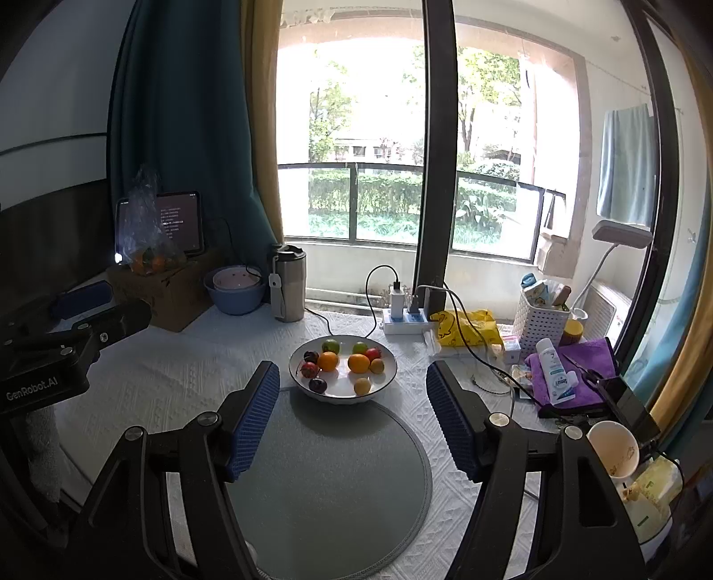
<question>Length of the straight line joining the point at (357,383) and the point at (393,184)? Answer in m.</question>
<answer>1.81</answer>
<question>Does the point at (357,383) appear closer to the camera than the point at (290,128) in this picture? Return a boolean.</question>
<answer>true</answer>
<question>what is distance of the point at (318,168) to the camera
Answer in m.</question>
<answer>1.95</answer>
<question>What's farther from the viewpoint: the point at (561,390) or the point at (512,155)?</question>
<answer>point at (512,155)</answer>
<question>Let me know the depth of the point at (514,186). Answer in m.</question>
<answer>1.76</answer>
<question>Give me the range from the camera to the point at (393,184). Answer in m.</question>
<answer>1.93</answer>
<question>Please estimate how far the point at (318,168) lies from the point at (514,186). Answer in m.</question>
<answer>1.54</answer>
